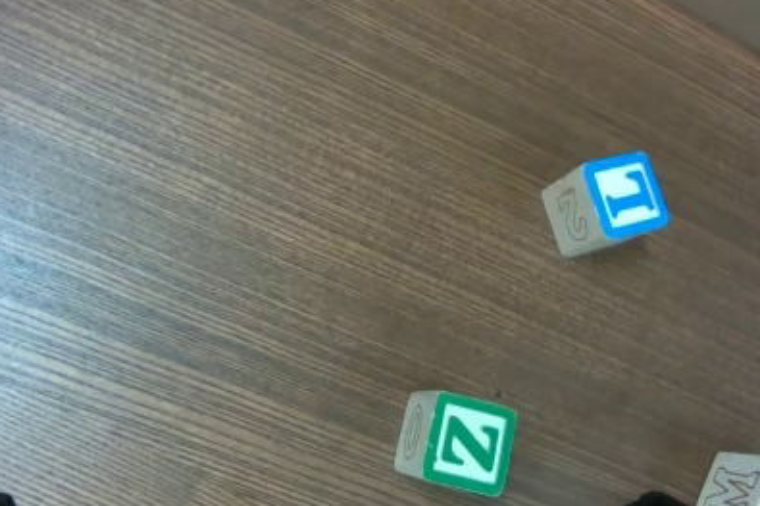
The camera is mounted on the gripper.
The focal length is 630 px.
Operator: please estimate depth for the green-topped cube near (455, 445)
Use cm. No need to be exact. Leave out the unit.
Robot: 21
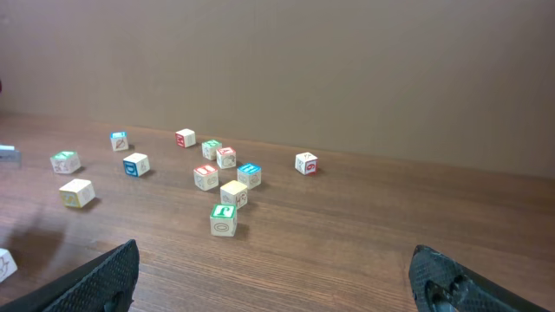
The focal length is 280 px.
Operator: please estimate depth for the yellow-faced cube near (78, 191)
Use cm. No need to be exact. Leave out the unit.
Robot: 40
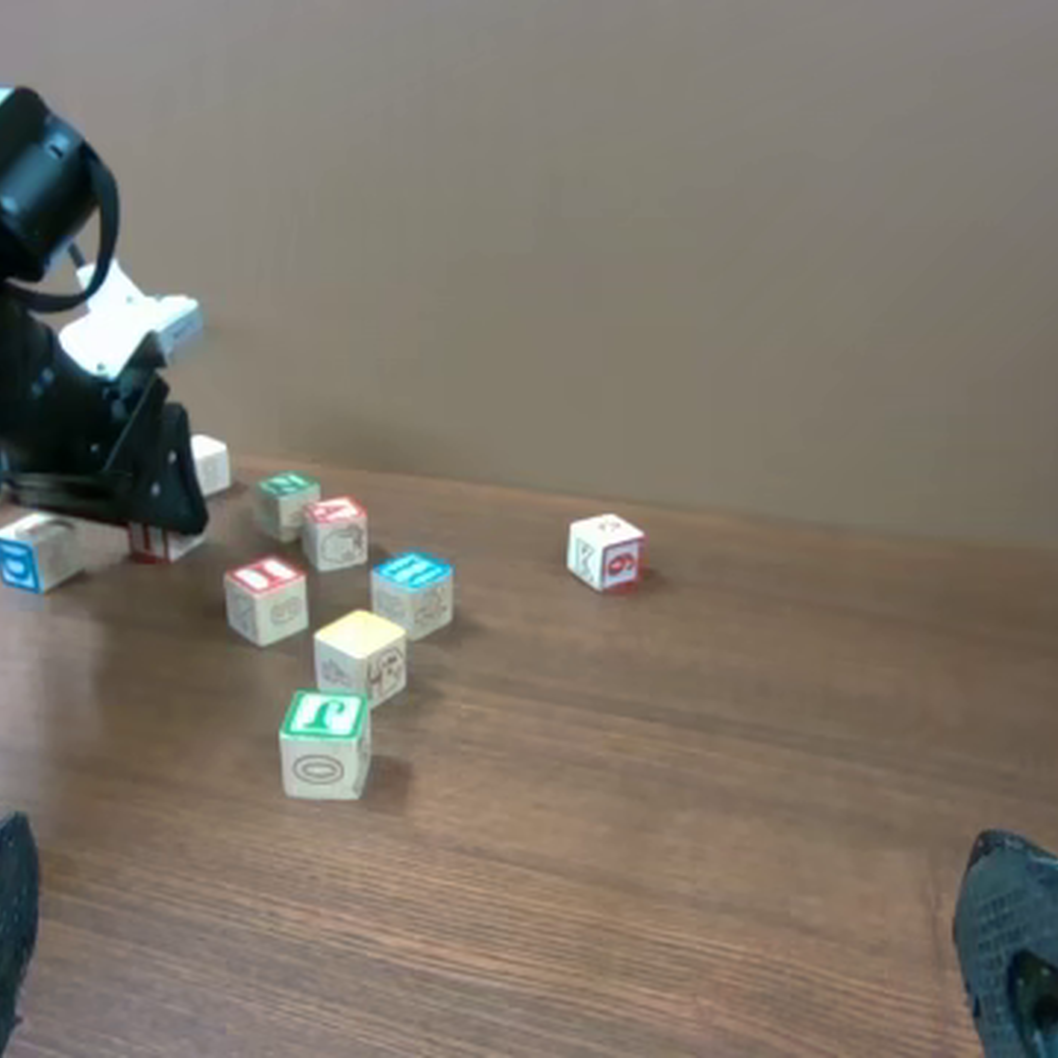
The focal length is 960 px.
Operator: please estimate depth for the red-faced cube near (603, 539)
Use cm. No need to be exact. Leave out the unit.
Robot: 52
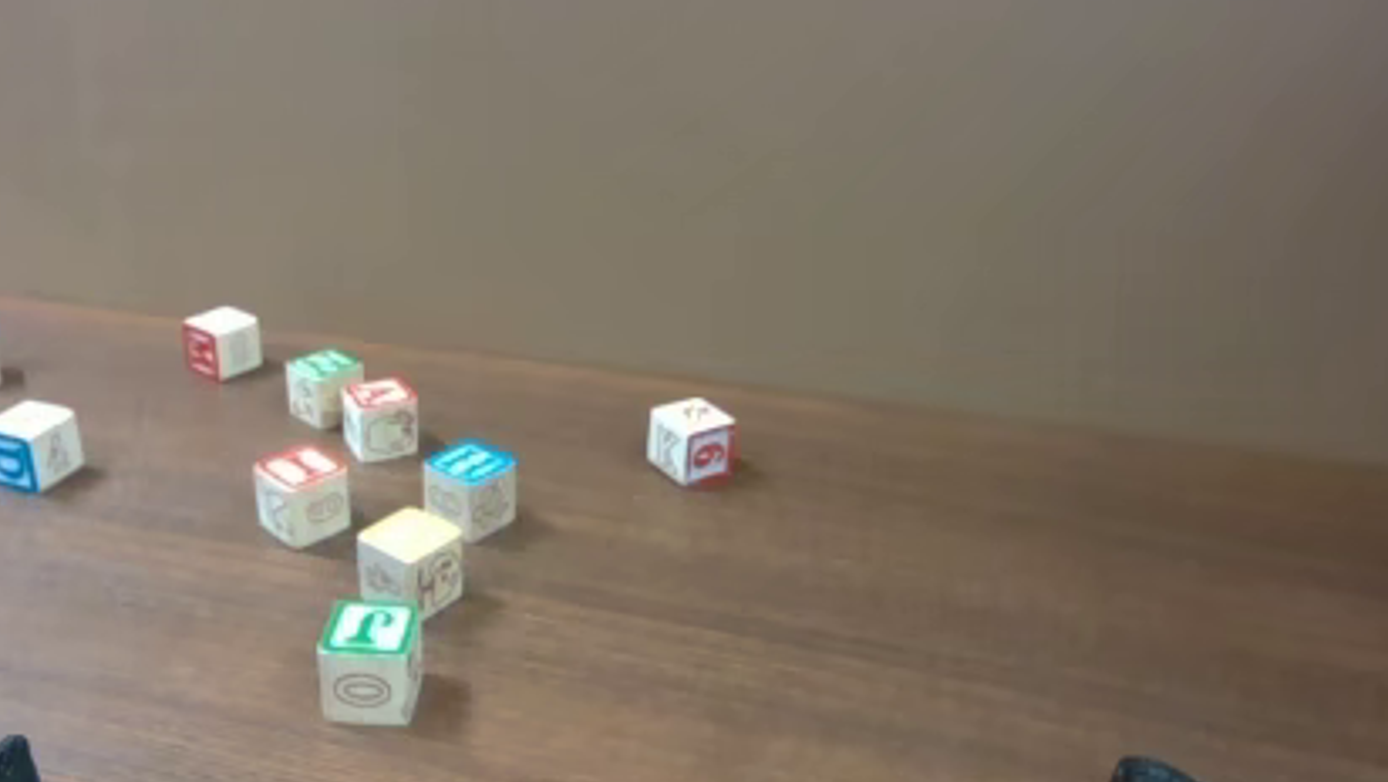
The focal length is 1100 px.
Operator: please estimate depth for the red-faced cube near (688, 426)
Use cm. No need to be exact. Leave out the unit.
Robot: 52
